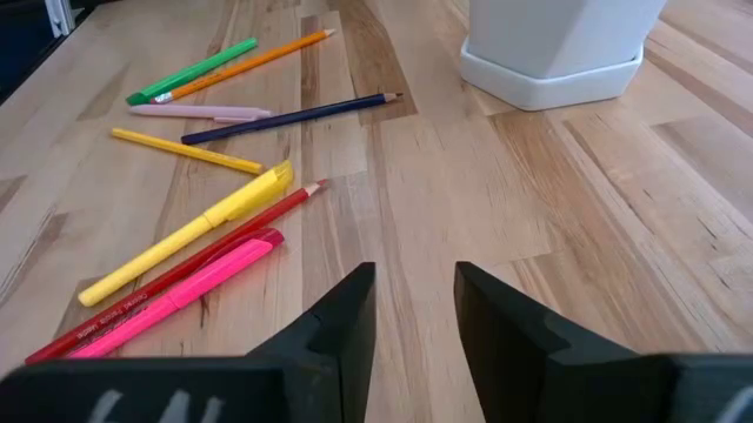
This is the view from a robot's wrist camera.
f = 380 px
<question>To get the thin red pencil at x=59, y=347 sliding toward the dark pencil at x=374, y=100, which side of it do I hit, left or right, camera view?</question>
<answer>Left</answer>
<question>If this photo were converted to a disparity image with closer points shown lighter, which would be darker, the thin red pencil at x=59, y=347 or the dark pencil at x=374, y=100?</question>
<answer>The dark pencil</answer>
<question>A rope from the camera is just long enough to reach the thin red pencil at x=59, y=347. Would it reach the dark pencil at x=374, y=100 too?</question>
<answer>No</answer>
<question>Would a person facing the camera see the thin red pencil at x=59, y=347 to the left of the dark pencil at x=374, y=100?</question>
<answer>No</answer>
